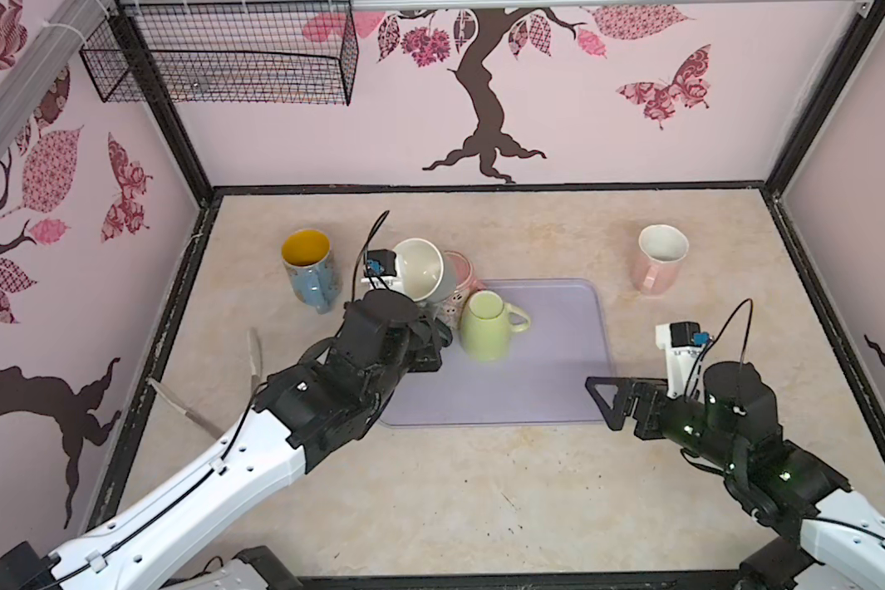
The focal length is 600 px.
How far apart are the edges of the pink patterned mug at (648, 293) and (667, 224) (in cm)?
12.8
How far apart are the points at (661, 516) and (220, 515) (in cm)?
61.7
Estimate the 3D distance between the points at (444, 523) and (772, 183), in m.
0.933
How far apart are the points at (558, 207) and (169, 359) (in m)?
0.759
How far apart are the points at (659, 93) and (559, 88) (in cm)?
19.1
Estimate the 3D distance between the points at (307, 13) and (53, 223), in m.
0.474
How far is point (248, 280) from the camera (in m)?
1.094
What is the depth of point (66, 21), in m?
0.820
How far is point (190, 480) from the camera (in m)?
0.469
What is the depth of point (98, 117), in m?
0.862
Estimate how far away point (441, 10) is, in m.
0.983
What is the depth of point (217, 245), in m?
1.168
